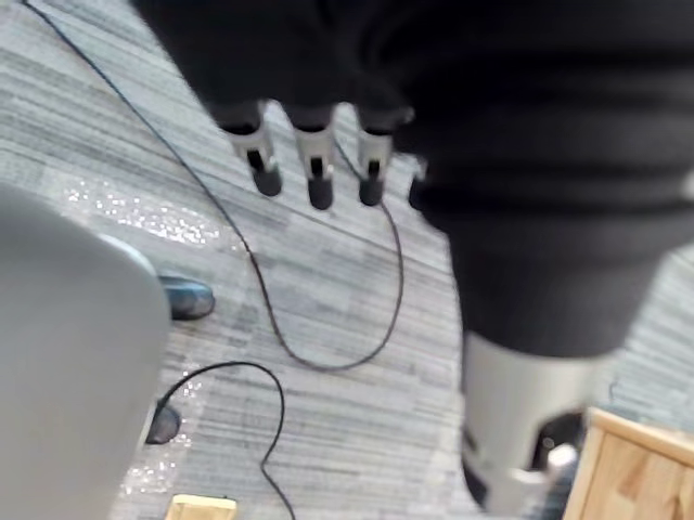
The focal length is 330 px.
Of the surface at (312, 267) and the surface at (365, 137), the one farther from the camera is the surface at (312, 267).
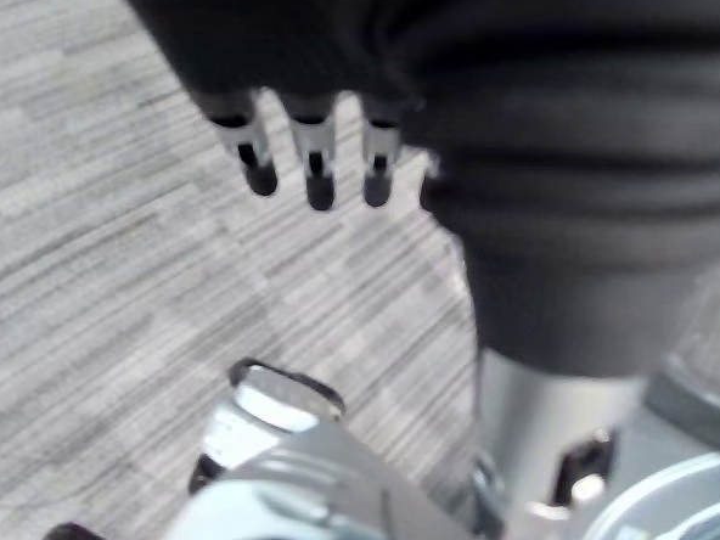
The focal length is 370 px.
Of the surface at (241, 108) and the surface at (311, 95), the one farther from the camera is the surface at (241, 108).
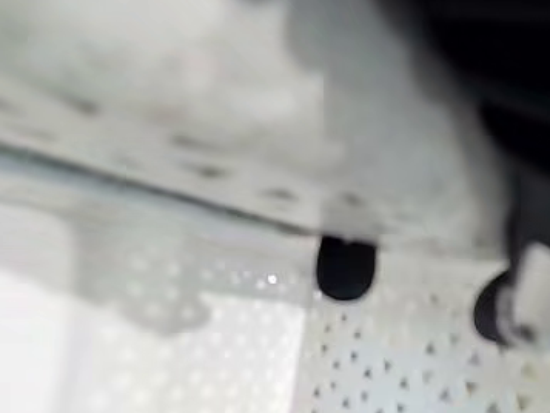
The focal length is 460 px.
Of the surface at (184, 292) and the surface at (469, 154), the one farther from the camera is the surface at (184, 292).
